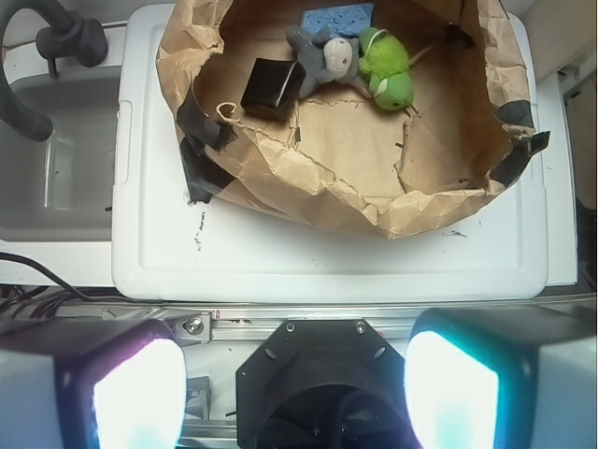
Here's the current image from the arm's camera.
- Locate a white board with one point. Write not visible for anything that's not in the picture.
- (327, 253)
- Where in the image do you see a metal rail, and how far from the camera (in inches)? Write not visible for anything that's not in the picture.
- (252, 332), 11.1 inches
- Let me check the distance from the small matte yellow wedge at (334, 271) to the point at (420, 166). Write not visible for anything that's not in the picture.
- not visible
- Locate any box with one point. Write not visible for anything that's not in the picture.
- (272, 87)
